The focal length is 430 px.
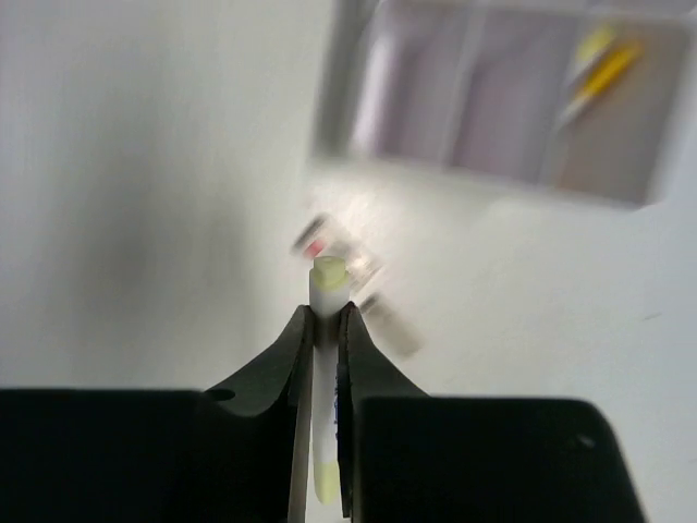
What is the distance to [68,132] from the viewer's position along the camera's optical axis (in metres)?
0.283

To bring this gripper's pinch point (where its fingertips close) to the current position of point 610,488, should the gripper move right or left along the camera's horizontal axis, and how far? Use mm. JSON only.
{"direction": "right", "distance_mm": 25}

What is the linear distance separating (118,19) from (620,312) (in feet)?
1.562

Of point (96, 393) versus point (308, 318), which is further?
point (308, 318)

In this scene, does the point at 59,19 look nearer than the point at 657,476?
Yes

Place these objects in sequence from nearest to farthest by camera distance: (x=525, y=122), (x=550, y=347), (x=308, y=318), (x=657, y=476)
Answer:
(x=308, y=318) → (x=525, y=122) → (x=550, y=347) → (x=657, y=476)

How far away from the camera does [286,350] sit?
10.1 cm

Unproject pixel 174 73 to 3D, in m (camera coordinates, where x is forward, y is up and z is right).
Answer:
(0.292, 0.134, -0.120)

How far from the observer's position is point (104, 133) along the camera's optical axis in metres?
0.287

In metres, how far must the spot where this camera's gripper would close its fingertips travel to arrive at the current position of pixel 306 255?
0.183

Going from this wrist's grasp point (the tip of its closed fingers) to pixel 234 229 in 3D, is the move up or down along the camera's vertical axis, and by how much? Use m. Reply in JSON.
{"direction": "up", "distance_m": 0.045}

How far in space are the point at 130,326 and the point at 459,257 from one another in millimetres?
261

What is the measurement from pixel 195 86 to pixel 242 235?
0.356ft

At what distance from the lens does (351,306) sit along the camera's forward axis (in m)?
0.144

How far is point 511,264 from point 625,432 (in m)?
0.225

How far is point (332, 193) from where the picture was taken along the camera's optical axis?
32.7 centimetres

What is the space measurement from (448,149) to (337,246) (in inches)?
4.58

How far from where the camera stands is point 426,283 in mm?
354

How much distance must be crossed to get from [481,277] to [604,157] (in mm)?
130

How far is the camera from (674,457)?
0.444m

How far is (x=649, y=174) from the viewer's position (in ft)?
1.274

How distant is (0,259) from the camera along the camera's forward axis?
0.284m

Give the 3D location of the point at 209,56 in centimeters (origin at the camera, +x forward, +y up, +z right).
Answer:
(29.5, 14.8, -9.7)

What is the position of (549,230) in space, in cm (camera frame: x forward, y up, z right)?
(37.2, 3.3, 17.6)

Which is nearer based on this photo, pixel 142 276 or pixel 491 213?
pixel 142 276

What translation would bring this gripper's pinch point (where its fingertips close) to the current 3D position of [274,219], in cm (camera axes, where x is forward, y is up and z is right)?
(17.1, 5.3, -4.9)

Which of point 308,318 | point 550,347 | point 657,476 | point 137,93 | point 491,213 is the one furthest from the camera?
point 657,476
